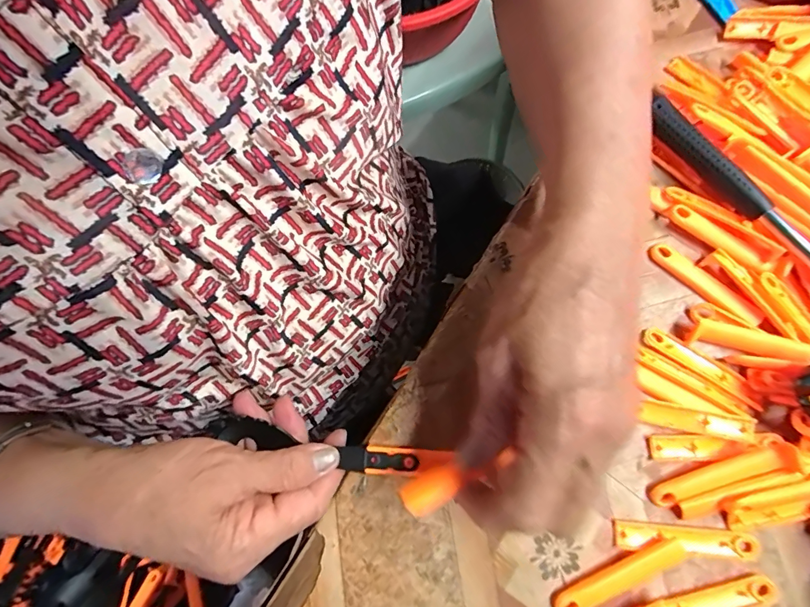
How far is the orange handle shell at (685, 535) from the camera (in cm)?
23.3
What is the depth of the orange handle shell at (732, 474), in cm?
23.4
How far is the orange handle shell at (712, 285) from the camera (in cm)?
27.0
